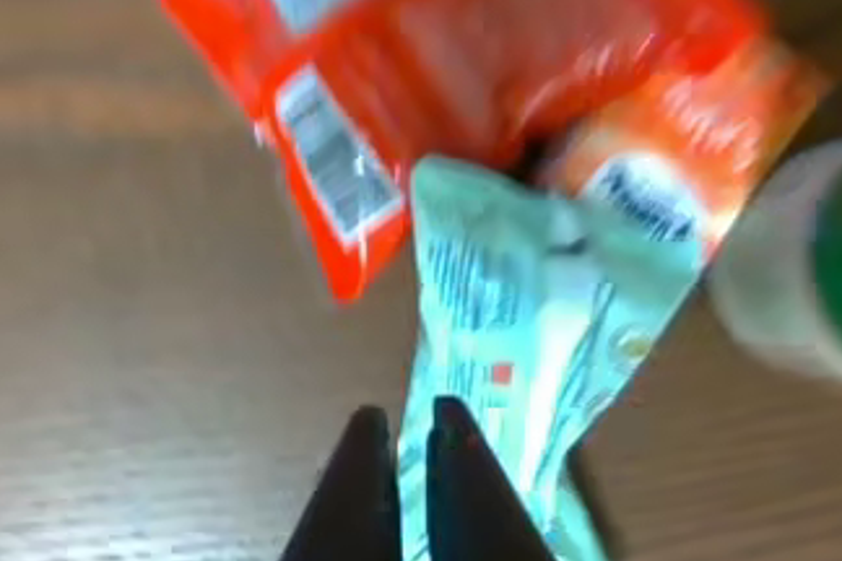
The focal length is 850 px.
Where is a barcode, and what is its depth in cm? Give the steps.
Location: (357, 193)
Endpoints: (283, 86), (375, 224)
Size in pixels = sqrt((375 - 283)**2 + (224 - 86)**2) = 166 px
Actual size ~ 4.5 cm
Depth = focal length * actual size / size in pixels = 850 * 4.5 / 166 = 23.0 cm
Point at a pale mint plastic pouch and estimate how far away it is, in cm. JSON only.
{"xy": [552, 289], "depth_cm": 21.3}
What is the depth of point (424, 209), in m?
0.217
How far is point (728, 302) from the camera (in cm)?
24.7
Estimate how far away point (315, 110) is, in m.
0.224
